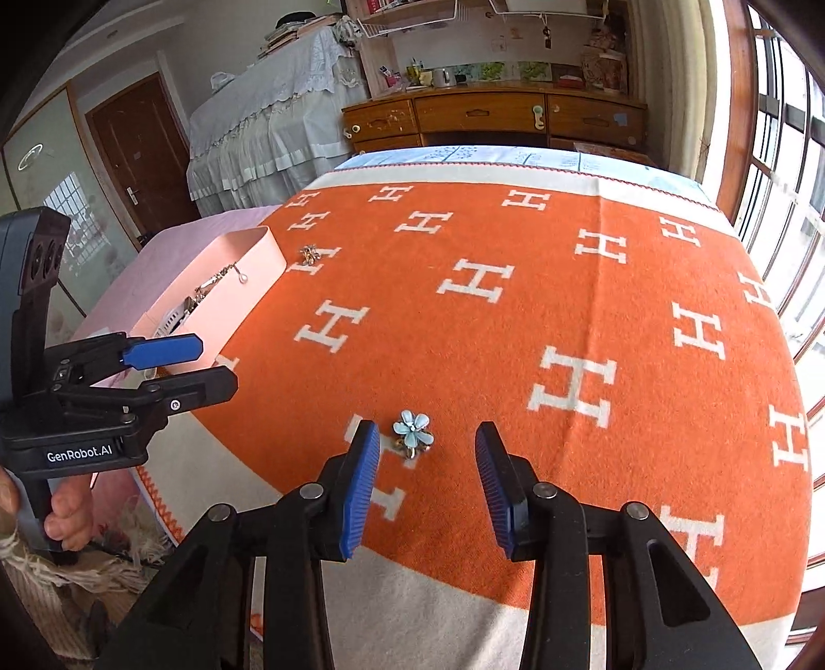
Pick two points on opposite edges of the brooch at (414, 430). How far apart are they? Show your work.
True span ≈ 2.2 cm
Edges: (403, 410), (424, 449)
Apparent span = √((424 - 403)² + (449 - 410)²) = 44 px
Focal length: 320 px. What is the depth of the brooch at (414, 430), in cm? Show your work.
Depth = focal length × true span / apparent span = 320 × 2.2 / 44 = 16.0 cm
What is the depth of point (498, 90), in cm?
77.3
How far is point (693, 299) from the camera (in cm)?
17.9
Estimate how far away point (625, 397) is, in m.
0.150
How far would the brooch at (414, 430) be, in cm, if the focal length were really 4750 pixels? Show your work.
Depth = focal length × true span / apparent span = 4750 × 2.2 / 44 = 237.5 cm
